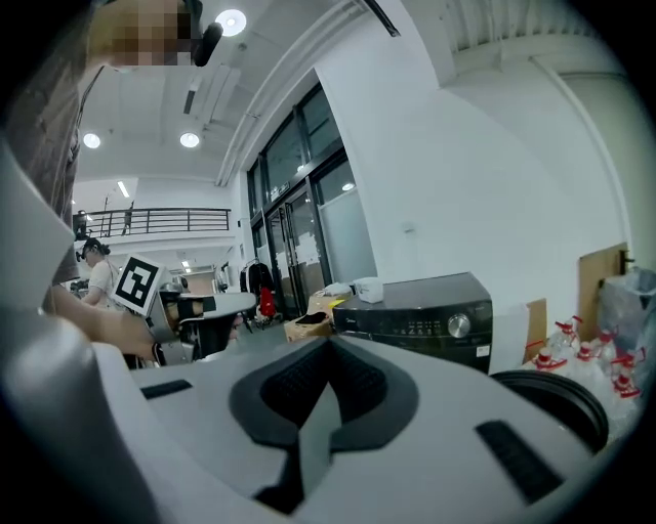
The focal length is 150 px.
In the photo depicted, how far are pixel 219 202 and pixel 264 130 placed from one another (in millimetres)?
2961

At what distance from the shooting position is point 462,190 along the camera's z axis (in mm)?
863

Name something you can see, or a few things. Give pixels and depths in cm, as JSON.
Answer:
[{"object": "machine", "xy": [420, 312], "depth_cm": 41.5}]

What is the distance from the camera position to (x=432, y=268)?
3.596ft

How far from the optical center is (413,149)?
1.044m

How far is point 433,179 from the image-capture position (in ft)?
3.266

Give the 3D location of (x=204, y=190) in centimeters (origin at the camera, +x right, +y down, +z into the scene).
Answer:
(-421.9, -240.0, 420.3)

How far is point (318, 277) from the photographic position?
2479 millimetres

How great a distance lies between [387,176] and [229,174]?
17.348 feet

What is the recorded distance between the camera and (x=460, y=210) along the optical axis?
0.898m

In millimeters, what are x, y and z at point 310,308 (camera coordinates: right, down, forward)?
(-222, 613, 1906)

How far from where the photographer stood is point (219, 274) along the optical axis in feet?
13.496

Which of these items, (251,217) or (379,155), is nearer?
(379,155)

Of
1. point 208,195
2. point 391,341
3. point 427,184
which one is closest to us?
point 391,341

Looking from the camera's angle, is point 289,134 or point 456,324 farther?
point 289,134

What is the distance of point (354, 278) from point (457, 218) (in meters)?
1.400

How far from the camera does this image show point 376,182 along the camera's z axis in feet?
4.332

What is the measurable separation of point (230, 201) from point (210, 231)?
139.0cm
